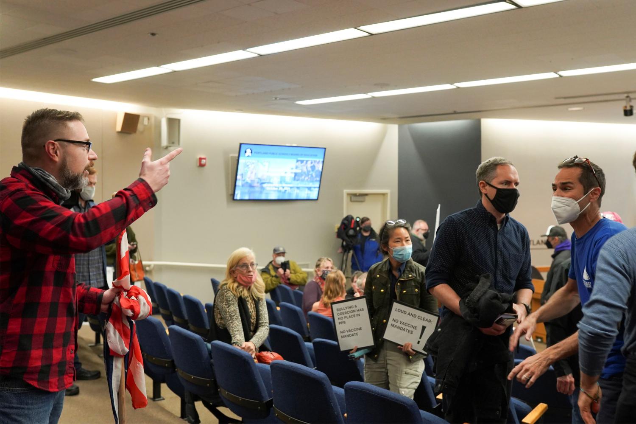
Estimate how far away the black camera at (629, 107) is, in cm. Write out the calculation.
Edge pixels: (628, 95), (628, 116)
Actual size ≈ 33.9 cm
Apparent size = 116 - 95 = 21 px
Focal length ≈ 560 px
Distance = focal length × actual size / apparent size = 560 × 33.9 / 21 = 904.0 cm
